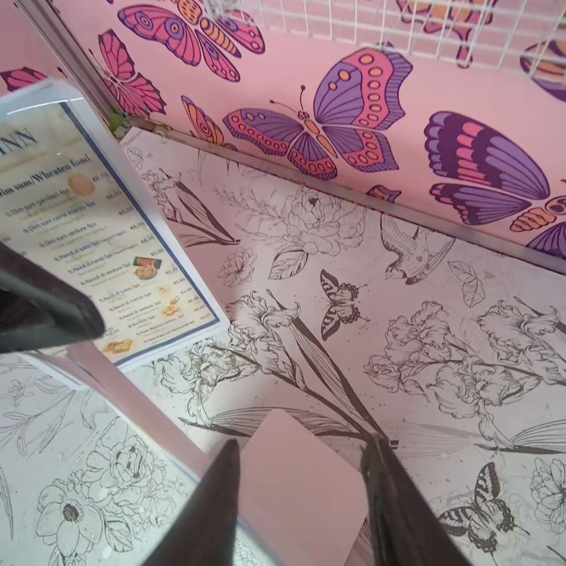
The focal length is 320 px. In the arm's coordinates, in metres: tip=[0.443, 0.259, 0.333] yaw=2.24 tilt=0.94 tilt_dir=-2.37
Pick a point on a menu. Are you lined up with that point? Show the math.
Menu: pixel (32, 178)
Where the gripper would land if lowered vertically: (339, 453)
Error right in the image ≈ -0.239 m
Error up in the image ≈ 0.189 m
Image right, in the arm's axes = (cos(yaw), sin(yaw)) = (cos(2.24), sin(2.24)) = (-0.620, 0.784)
Image up, in the arm's axes = (-sin(yaw), cos(yaw)) = (-0.784, -0.620)
Move = error right · image right + error up · image up = -0.239 · (-0.620, 0.784) + 0.189 · (-0.784, -0.620) = (0.000, -0.305) m
New position = tip + move = (0.443, 0.259) + (0.000, -0.305) = (0.443, -0.046) m
Length of the move = √(0.000² + (-0.305)²) = 0.305 m
Lined up (within 0.02 m)? 0.305 ≥ 0.02, so no
